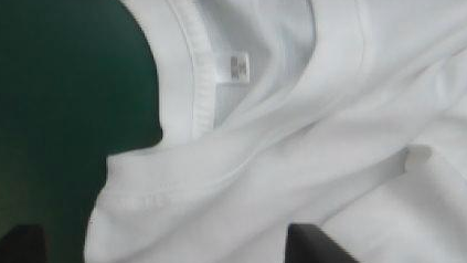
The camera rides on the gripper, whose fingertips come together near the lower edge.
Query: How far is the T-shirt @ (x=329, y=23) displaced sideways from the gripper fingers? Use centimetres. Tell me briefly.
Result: For the T-shirt: 7.4 centimetres to the right.
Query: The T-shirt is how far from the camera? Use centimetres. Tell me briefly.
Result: Around 24.6 centimetres.
